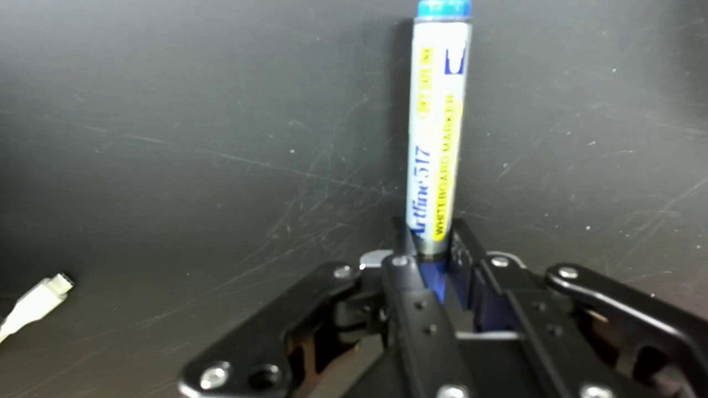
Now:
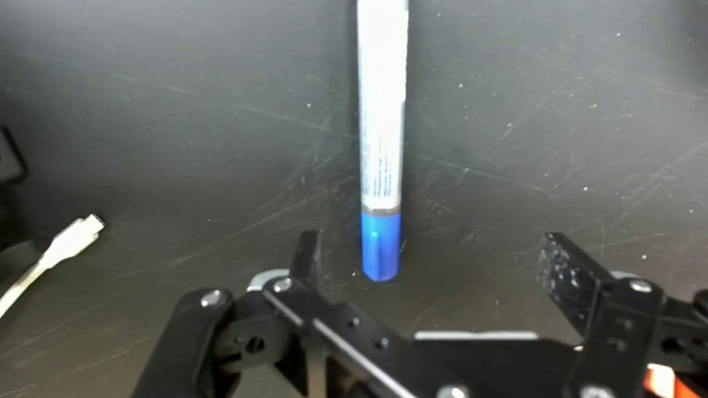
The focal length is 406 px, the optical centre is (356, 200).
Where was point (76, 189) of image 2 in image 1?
[42, 247]
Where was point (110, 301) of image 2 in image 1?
[82, 365]
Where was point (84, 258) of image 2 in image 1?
[51, 321]
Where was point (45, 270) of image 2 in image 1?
[8, 335]
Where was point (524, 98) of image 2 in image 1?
[519, 137]
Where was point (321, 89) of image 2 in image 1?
[304, 134]
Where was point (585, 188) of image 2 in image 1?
[587, 227]
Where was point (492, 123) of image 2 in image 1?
[487, 164]
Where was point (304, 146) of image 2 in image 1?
[289, 194]
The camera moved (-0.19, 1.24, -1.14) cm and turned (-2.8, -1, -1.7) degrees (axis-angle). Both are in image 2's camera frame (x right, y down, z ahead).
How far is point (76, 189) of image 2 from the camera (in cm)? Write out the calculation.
In image 1: (42, 247)
Lens distortion: small
Without the rotation = (42, 247) rotated by (2.8, 1, 1.7) degrees = (53, 217)
Parallax in y = 217 - 189 = 28 px
Pixels from centre = 217 - 200 = 17 px
Depth = (focal length * move down - pixels from centre * move ahead) / parallax = (406 * 1.24 - 17 * (-1.14)) / 28 = (503.44 - (-19.38)) / 28 = 522.82 / 28 = 18.7 cm
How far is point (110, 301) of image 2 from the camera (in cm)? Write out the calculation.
In image 1: (82, 365)
Lens distortion: small
Without the rotation = (82, 365) rotated by (2.8, 1, 1.7) degrees = (93, 333)
Parallax in y = 333 - 301 = 32 px
Pixels from centre = 333 - 200 = 133 px
Depth = (focal length * move down - pixels from centre * move ahead) / parallax = (406 * 1.24 - 133 * (-1.14)) / 32 = (503.44 - (-151.62)) / 32 = 655.06 / 32 = 20.5 cm
